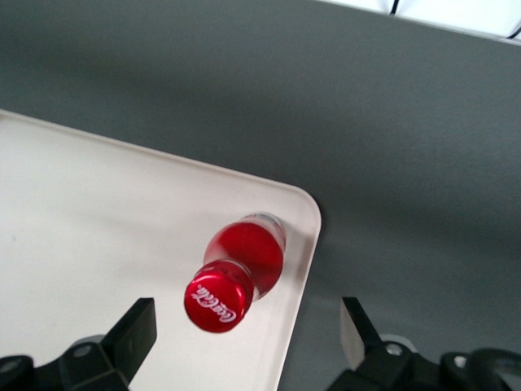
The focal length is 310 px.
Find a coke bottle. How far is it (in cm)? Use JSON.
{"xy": [241, 269], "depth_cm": 16.1}
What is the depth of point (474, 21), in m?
0.317
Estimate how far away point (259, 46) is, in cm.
33.0
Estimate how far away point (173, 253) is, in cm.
33.1
